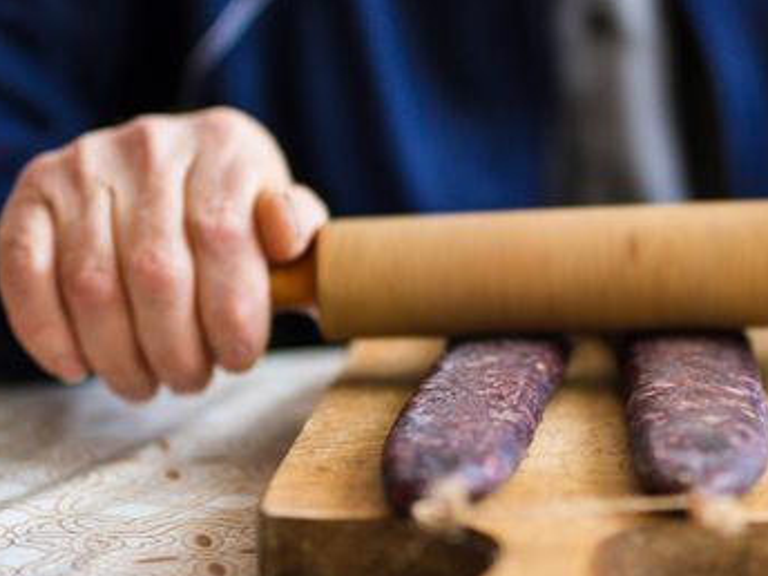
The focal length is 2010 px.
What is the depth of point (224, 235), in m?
0.820
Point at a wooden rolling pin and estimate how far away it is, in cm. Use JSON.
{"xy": [581, 269], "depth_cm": 83.4}
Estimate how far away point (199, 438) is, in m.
0.855
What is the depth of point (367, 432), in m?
0.774
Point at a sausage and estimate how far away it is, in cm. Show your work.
Pixel: (469, 418)
Edges: (389, 501), (550, 340)
Apparent size = √((550 − 389)² + (501 − 340)²) = 228 px
Actual size ≈ 8.2 cm
Depth = focal length × actual size / apparent size = 2010 × 8.2 / 228 = 72.3 cm
